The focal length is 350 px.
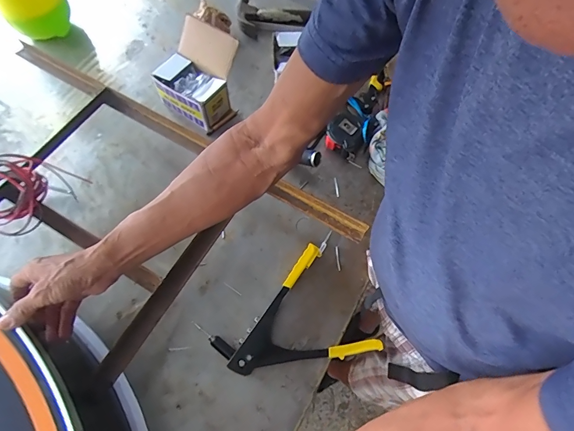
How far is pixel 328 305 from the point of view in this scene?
1.917 feet

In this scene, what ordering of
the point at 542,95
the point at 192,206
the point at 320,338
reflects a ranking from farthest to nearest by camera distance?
the point at 320,338
the point at 192,206
the point at 542,95

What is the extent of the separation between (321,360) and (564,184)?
451 millimetres

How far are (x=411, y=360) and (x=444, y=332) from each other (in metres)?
0.22

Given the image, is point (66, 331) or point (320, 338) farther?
point (320, 338)

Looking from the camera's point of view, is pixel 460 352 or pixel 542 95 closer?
pixel 542 95

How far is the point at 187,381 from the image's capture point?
0.53m

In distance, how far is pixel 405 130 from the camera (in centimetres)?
31.6

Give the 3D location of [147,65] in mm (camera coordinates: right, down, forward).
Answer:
(-330, -355, 823)

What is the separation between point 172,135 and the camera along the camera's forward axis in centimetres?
64.9

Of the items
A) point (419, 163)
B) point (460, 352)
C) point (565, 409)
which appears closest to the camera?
point (565, 409)

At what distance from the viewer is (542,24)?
83 millimetres

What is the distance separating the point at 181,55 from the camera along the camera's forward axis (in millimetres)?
710

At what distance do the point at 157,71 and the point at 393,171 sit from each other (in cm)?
54.8

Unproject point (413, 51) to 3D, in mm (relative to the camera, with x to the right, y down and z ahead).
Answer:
(93, -120, 256)

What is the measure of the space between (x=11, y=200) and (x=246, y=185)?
42.9 centimetres

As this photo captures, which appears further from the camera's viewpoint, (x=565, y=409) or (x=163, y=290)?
(x=163, y=290)

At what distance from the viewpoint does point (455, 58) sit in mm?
222

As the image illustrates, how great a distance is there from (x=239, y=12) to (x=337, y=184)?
52.2 centimetres

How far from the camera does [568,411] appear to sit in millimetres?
205

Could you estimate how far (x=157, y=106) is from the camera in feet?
2.45

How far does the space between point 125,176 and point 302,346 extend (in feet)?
1.50

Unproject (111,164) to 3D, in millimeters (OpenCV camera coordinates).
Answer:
(-347, -100, 687)
